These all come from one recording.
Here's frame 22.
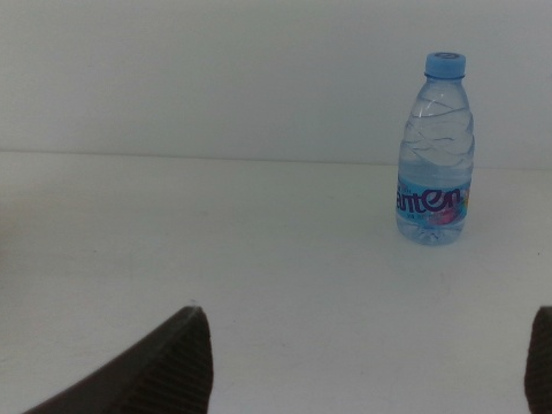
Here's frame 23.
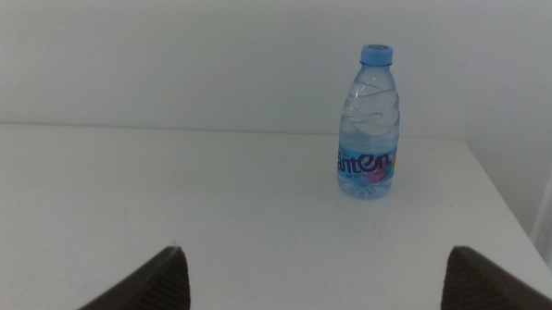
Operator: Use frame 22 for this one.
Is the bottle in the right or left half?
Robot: right
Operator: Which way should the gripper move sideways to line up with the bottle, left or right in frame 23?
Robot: right
